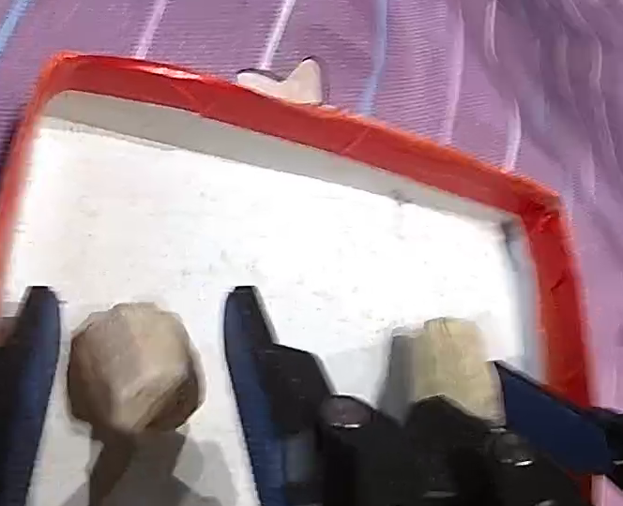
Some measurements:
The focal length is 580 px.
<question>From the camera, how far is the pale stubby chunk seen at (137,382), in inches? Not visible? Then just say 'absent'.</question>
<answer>about 4.5 inches</answer>
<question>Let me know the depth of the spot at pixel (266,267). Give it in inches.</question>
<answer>about 6.7 inches</answer>
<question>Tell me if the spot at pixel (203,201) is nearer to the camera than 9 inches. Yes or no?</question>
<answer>yes</answer>
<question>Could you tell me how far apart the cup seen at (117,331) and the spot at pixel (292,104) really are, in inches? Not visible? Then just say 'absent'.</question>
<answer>absent</answer>
